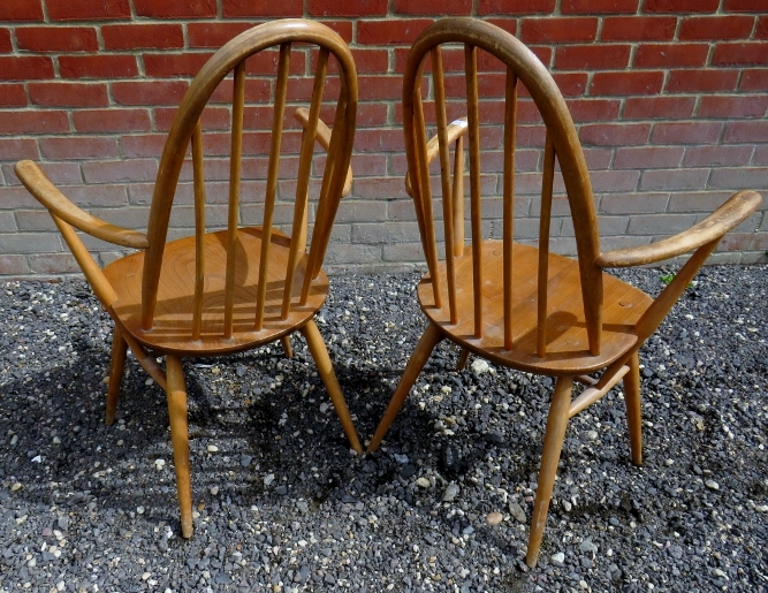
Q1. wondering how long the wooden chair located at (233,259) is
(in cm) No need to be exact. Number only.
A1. 99

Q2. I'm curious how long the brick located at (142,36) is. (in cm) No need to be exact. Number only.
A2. 20

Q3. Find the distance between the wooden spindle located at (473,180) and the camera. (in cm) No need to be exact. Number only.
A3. 160

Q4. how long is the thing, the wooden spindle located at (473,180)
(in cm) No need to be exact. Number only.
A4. 45

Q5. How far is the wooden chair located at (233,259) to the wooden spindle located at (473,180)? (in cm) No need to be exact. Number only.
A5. 45

